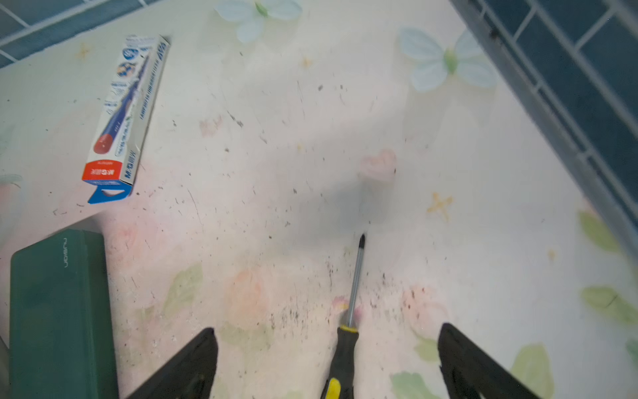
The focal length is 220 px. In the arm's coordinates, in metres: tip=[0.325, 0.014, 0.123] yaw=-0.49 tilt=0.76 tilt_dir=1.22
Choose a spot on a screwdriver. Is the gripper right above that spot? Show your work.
Screwdriver: at (347, 344)
Where the gripper would land: (342, 304)
Gap right in the picture ≈ 0.003 m
Gap up in the picture ≈ -0.028 m
Picture right, in the arm's axes = (cos(yaw), sin(yaw)) = (cos(-0.49), sin(-0.49)) = (0.882, -0.471)
Picture up, in the arm's axes = (-sin(yaw), cos(yaw)) = (0.471, 0.882)
Move = gap right · picture right + gap up · picture up = 0.003 · (0.882, -0.471) + (-0.028) · (0.471, 0.882) = (-0.011, -0.026) m
Goal = tip + move = (0.325, 0.014) + (-0.011, -0.026) = (0.314, -0.012) m
Length of the move = √((-0.011)² + (-0.026)²) = 0.028 m
Lined up (within 0.02 m)? 0.028 ≥ 0.02, so no
